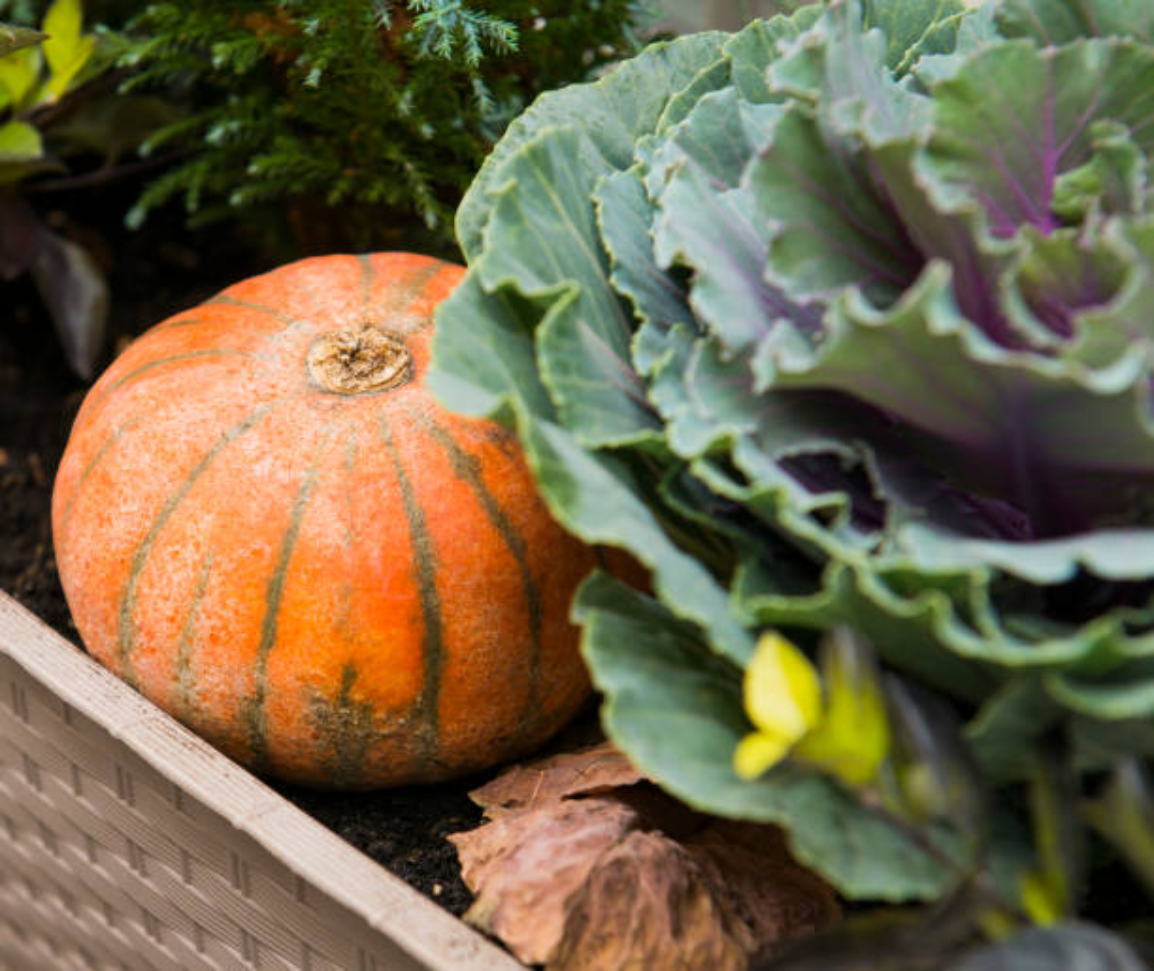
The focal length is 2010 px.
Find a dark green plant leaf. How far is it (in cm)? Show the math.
Pixel: (704, 741)
Edge pixels: (576, 613), (930, 896)
Size in the image = √((930 - 576)² + (896 - 613)²) = 453 px
Physical size ≈ 13.2 cm
Depth = focal length · physical size / size in the image = 2010 · 13.2 / 453 = 58.6 cm
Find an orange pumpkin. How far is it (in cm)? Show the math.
Pixel: (317, 536)
Edge pixels: (144, 336), (513, 755)
Size in the image = √((513 - 144)² + (755 - 336)²) = 558 px
Physical size ≈ 20.1 cm
Depth = focal length · physical size / size in the image = 2010 · 20.1 / 558 = 72.4 cm
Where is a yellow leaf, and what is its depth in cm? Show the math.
Pixel: (849, 717)
Edge pixels: (849, 634), (853, 787)
Size in the image = √((853 - 849)² + (787 - 634)²) = 153 px
Physical size ≈ 4.0 cm
Depth = focal length · physical size / size in the image = 2010 · 4.0 / 153 = 52.5 cm
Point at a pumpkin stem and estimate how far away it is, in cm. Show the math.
Pixel: (359, 361)
Edge pixels: (308, 362), (412, 359)
Size in the image = √((412 - 308)² + (362 - 359)²) = 104 px
Physical size ≈ 3.8 cm
Depth = focal length · physical size / size in the image = 2010 · 3.8 / 104 = 73.4 cm
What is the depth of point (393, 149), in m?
0.88
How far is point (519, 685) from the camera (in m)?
0.73
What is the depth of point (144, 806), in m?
0.76
